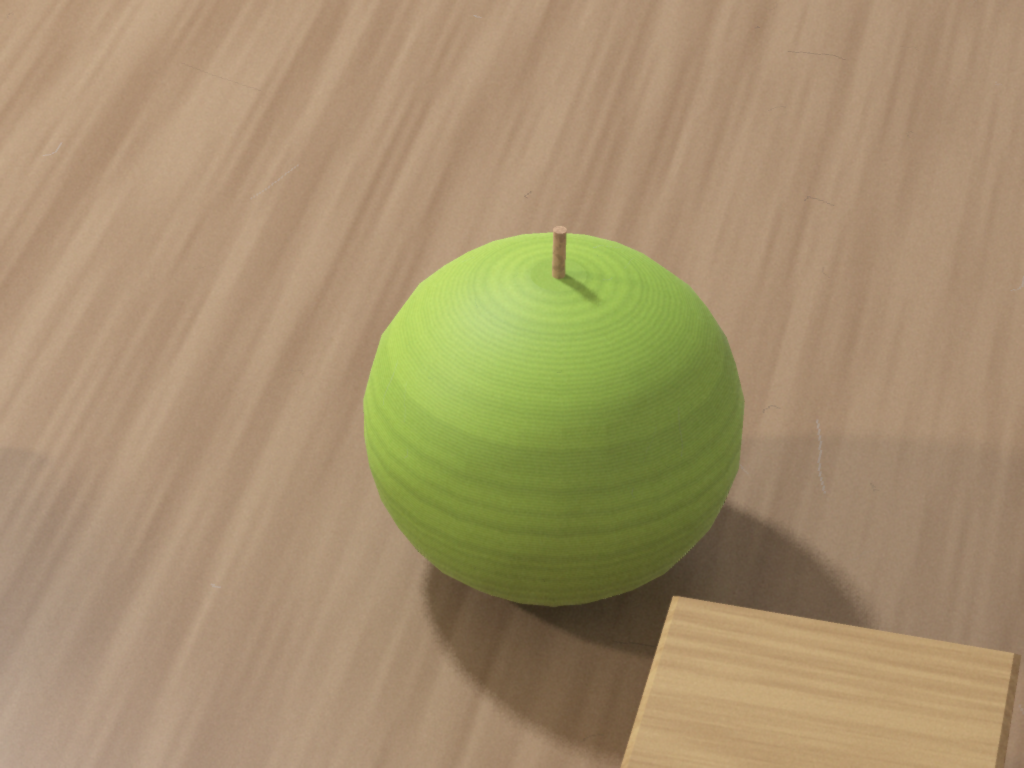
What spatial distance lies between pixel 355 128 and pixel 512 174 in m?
0.04

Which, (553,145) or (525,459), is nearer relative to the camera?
(525,459)

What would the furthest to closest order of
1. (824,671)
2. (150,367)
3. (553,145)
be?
(553,145) > (150,367) > (824,671)

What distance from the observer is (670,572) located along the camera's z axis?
0.62 metres

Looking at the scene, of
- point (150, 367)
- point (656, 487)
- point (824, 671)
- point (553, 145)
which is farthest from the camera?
point (553, 145)

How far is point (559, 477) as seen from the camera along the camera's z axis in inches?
22.44

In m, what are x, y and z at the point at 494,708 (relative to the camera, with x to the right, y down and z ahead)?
(-0.003, 0.061, 0.589)

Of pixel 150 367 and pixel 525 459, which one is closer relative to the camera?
pixel 525 459

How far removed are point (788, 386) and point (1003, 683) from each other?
0.14 metres

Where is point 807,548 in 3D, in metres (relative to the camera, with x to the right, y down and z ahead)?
(0.059, 0.033, 0.628)

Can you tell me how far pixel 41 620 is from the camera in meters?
0.61

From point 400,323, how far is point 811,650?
105 millimetres

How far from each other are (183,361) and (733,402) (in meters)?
0.14

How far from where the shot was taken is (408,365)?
0.58 m

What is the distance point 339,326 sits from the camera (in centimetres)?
68.6

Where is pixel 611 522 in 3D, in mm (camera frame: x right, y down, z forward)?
(18, 25, 575)

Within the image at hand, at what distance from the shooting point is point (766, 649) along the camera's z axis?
1.788 feet

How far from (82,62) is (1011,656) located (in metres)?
0.32

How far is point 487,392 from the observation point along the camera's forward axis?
1.876ft

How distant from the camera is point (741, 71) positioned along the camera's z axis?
775 millimetres

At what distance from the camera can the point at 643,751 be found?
524 millimetres

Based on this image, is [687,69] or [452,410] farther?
[687,69]

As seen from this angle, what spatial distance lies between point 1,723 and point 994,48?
0.33m
